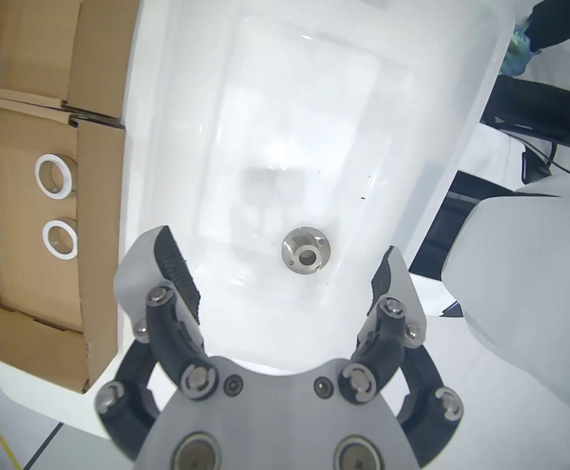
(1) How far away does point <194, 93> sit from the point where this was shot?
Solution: 20.6 centimetres
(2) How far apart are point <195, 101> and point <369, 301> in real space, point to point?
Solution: 30.3 centimetres
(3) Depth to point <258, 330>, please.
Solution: 29.0 centimetres
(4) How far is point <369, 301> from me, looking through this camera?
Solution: 27.2 centimetres
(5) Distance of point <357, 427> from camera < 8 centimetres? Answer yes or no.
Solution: yes
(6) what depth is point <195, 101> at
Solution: 20.8 centimetres
